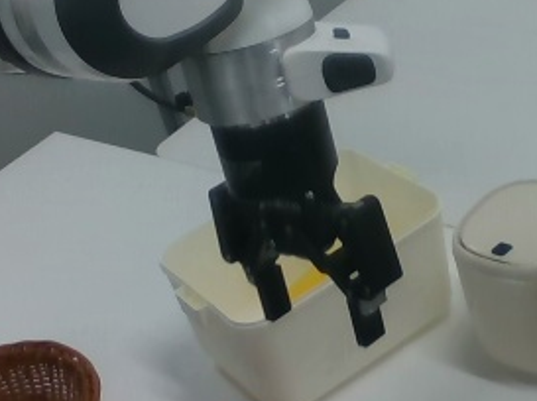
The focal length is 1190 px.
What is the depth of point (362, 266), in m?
0.742
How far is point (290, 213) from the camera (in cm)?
77.1
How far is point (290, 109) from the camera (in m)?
0.734
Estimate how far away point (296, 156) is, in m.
0.736
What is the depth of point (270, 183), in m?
0.739
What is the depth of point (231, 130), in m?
0.751
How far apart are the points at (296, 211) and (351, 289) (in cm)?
6.2
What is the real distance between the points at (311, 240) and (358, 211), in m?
0.046
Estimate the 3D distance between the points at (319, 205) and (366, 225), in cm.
3.4
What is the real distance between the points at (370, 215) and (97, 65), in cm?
20.0
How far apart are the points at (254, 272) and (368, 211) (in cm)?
12.6
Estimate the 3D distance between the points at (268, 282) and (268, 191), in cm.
11.6
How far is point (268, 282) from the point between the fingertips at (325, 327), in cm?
5.3
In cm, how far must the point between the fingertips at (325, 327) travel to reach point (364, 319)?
5.5
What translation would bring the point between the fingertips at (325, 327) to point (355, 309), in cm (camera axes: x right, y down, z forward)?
2.0, -1.7, -5.2
